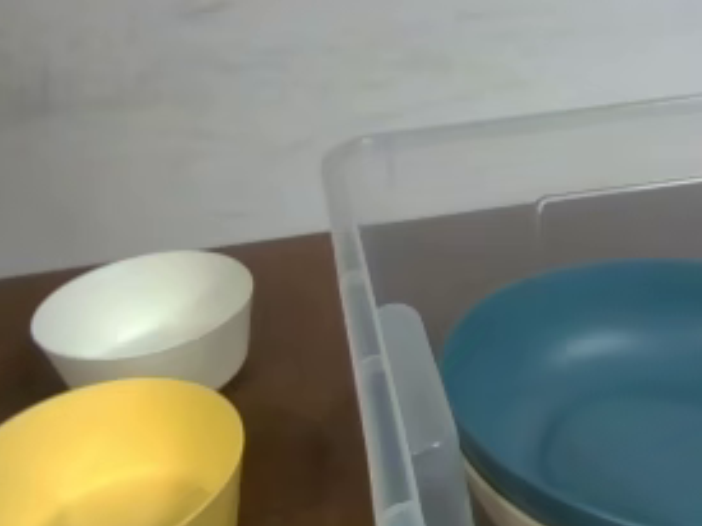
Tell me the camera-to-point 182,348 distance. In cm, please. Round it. 42 cm
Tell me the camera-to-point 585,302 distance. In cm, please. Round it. 38 cm
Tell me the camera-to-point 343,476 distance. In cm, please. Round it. 38 cm
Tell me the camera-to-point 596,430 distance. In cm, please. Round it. 34 cm
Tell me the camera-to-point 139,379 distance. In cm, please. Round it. 38 cm
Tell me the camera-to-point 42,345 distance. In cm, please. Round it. 43 cm
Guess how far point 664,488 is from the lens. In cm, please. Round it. 31 cm
